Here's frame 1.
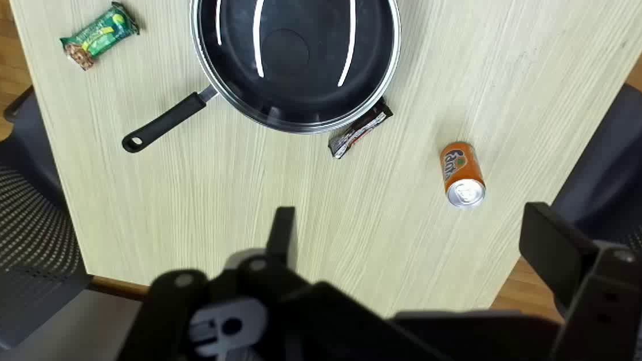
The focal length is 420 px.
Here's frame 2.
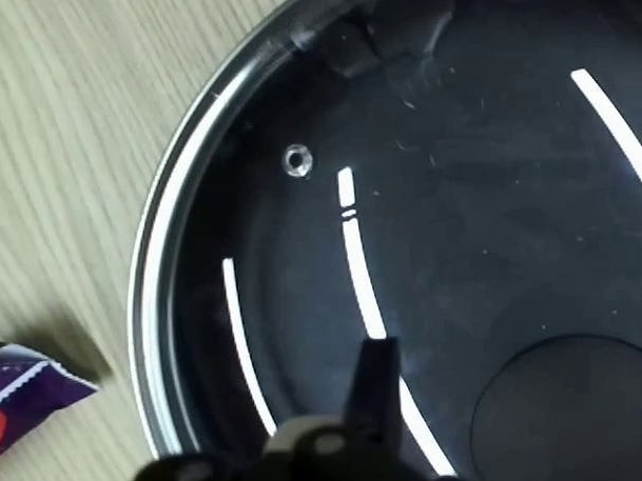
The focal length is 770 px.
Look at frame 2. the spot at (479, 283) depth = 305 mm
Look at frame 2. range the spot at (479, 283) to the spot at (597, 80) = 91 mm
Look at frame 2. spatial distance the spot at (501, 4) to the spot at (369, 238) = 102 mm
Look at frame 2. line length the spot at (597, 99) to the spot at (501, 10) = 49 mm
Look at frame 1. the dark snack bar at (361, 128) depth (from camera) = 653 mm
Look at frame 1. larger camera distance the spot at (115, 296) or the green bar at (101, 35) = the spot at (115, 296)
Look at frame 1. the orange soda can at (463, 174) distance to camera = 598 mm
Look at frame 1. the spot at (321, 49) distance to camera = 610 mm
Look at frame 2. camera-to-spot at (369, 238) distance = 308 mm
